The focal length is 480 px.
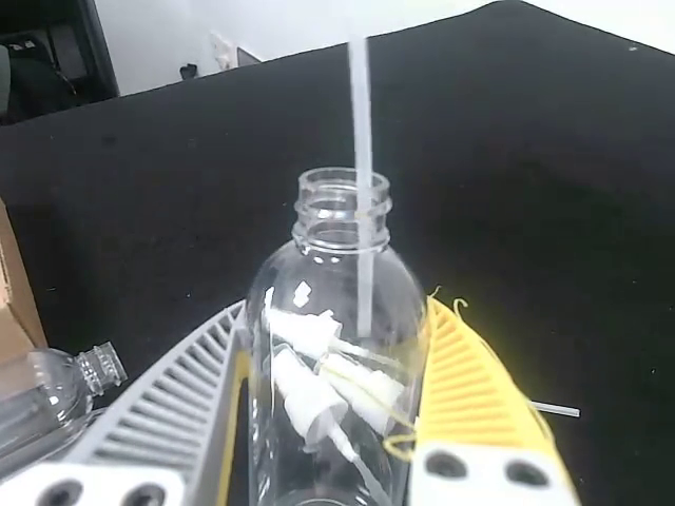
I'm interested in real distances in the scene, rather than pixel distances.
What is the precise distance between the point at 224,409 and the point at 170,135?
1.174ft

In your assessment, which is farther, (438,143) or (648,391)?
(438,143)

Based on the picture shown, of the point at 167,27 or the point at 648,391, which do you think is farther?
the point at 167,27

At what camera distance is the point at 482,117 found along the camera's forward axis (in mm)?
441

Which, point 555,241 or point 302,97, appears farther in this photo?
point 302,97

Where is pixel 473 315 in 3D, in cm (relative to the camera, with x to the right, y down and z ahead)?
(8.1, 3.8, 26.2)

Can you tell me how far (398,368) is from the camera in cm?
10.6

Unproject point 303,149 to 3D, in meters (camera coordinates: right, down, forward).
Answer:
(-0.017, -0.079, 0.394)

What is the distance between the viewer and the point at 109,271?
0.937ft

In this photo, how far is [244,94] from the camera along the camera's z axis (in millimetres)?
473

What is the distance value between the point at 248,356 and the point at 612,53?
24.85 inches

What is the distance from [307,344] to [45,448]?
5.47 inches

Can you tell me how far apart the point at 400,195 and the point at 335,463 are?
0.850 ft

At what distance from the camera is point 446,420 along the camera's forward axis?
0.088 m

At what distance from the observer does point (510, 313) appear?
10.37 inches

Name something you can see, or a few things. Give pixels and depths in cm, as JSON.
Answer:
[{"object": "open bottle", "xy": [340, 216], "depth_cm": 10.2}]

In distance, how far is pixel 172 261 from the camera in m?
0.291

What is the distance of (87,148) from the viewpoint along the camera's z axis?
1.289ft
